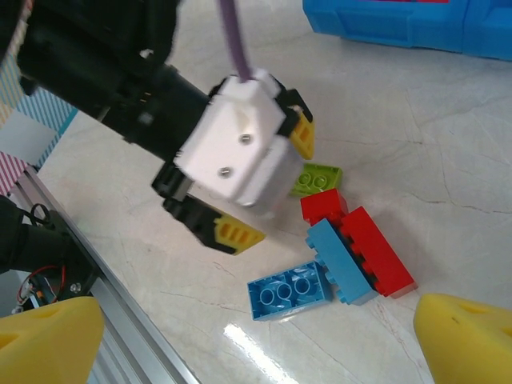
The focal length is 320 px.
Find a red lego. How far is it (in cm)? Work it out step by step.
Position in the image: (370, 247)
Endpoints: (361, 265), (389, 245)
Size in the image = sqrt((389 - 361)^2 + (265 - 245)^2) = 34 px
Real size: about 2.4 cm
Depth = focal length * real size / size in the image = 320 * 2.4 / 34 = 22.6 cm
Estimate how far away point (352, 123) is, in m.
0.303
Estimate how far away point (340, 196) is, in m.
0.259
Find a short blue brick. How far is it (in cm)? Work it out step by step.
Position in the image: (290, 291)
Endpoints: (251, 304), (326, 279)
Size in the image = sqrt((326 - 251)^2 + (304 - 279)^2) = 79 px
Real size: about 6.6 cm
Depth = focal length * real size / size in the image = 320 * 6.6 / 79 = 26.7 cm
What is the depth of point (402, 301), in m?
0.227
